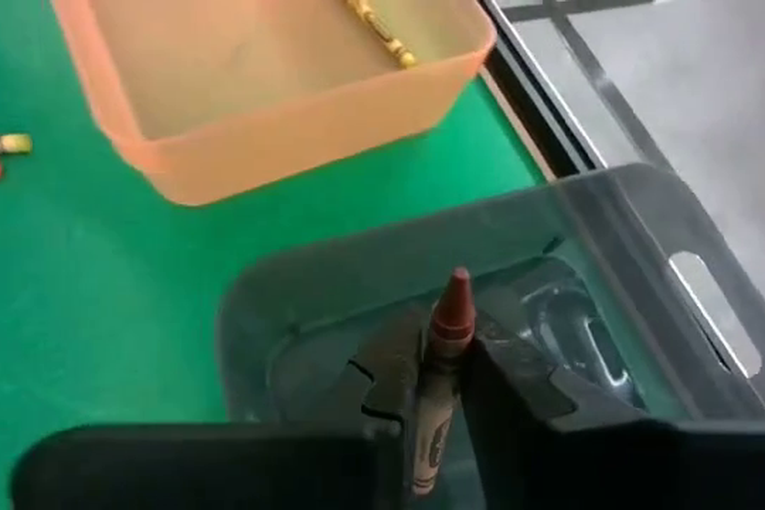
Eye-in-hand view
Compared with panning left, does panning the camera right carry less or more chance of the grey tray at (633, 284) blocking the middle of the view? more
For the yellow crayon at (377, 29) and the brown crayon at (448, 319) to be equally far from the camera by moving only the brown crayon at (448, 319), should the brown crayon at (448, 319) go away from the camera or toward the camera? away from the camera
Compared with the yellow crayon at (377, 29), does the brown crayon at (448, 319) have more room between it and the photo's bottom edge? no
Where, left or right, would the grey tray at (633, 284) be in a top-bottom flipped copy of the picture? right
